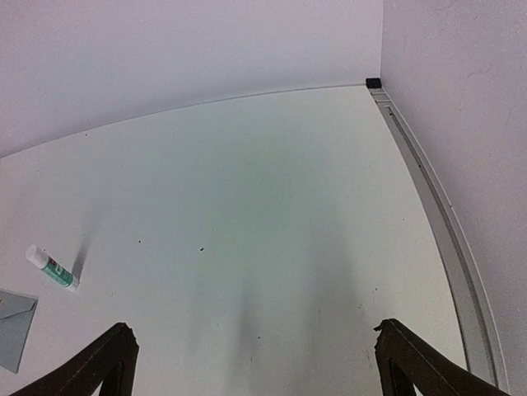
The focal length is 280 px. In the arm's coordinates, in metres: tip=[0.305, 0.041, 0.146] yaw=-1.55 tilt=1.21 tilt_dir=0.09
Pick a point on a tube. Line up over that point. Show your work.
Tube: at (51, 268)
Where the gripper would land: (287, 381)
Gap right in the picture ≈ -0.257 m
Gap up in the picture ≈ 0.094 m
Picture right, in the arm's axes = (cos(yaw), sin(yaw)) = (cos(-1.55), sin(-1.55)) = (0.021, -1.000)
Picture up, in the arm's axes = (-sin(yaw), cos(yaw)) = (1.000, 0.021)
Move = gap right · picture right + gap up · picture up = -0.257 · (0.021, -1.000) + 0.094 · (1.000, 0.021) = (0.089, 0.259) m
New position = tip + move = (0.305, 0.041) + (0.089, 0.259) = (0.394, 0.300) m
Distance to move = √(0.089² + 0.259²) = 0.274 m
Lined up before the move (within 0.02 m)? 0.274 ≥ 0.02, so no
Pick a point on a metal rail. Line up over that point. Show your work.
Metal rail: at (445, 239)
Where the gripper would land: (287, 381)
Gap right in the picture ≈ 0.191 m
Gap up in the picture ≈ 0.122 m
Picture right, in the arm's axes = (cos(yaw), sin(yaw)) = (cos(-1.55), sin(-1.55)) = (0.021, -1.000)
Picture up, in the arm's axes = (-sin(yaw), cos(yaw)) = (1.000, 0.021)
Move = gap right · picture right + gap up · picture up = 0.191 · (0.021, -1.000) + 0.122 · (1.000, 0.021) = (0.126, -0.188) m
New position = tip + move = (0.305, 0.041) + (0.126, -0.188) = (0.431, -0.147) m
Distance to move = √(0.126² + (-0.188)²) = 0.226 m
Lined up before the move (within 0.02 m)? 0.226 ≥ 0.02, so no
